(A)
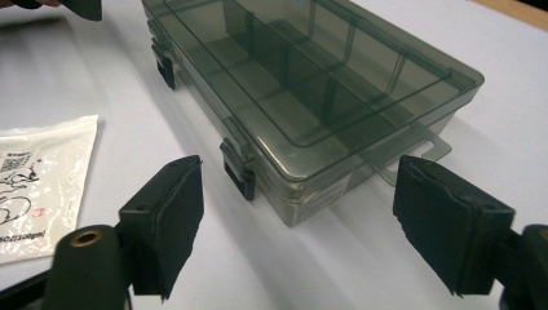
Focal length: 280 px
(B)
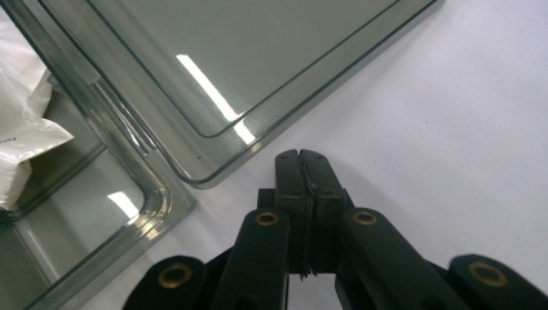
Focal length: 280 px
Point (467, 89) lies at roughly 116 mm from the camera.
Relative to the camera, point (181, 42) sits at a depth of 129 mm.
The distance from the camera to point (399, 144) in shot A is 136 mm.
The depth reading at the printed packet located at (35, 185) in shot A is 162 mm.
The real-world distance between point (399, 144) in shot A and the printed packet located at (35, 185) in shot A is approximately 202 mm.
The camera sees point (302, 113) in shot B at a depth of 120 mm.
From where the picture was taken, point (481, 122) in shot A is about 199 mm away.
